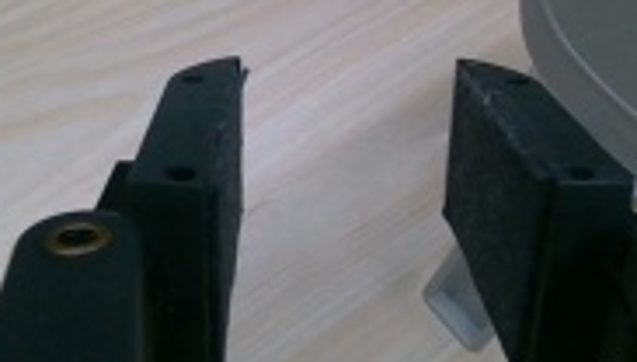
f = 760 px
1. Say the depth of point 134,273. Use m. Number only.
0.071
2. camera to point 161,161 distance pls
Use m. Number only.
0.085
3. Depth of point 269,283 from the viewer? Use m. Number only.
0.233
